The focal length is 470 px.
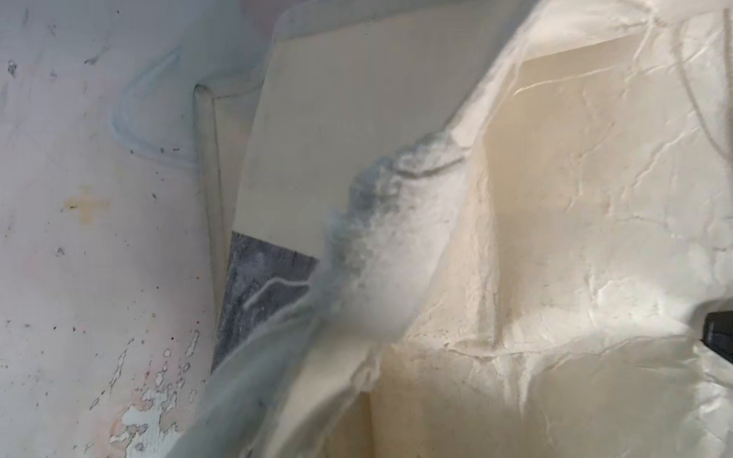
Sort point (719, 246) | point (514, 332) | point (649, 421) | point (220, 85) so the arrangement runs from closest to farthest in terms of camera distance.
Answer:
point (719, 246)
point (649, 421)
point (514, 332)
point (220, 85)

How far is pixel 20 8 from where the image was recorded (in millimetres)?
285

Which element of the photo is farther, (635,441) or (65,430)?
(65,430)

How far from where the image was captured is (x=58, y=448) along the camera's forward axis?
287mm

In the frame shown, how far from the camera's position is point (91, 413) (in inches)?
11.63

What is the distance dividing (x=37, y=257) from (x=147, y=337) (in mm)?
79

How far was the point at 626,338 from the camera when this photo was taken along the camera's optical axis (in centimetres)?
25.0

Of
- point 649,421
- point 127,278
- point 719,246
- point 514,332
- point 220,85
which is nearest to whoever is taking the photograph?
point 719,246

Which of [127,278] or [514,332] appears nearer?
[514,332]

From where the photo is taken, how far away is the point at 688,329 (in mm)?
229

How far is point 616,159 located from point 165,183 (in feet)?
0.892

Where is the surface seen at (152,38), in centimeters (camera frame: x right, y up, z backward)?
(-14.5, 12.1, -31.9)

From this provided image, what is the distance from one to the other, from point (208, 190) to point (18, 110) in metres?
0.117

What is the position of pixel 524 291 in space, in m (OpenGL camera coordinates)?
(0.090, -0.034, -0.273)

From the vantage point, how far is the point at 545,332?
270mm

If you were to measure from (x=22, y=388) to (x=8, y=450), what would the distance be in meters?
0.032

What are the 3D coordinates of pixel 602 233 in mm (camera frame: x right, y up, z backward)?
(118, -2, -238)

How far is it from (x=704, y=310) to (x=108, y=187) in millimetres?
338

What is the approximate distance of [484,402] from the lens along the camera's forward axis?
0.992 feet

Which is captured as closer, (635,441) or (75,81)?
(635,441)

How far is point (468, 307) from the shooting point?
291 millimetres

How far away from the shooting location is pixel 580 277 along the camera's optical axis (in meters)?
0.250

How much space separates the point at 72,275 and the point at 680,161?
1.099ft
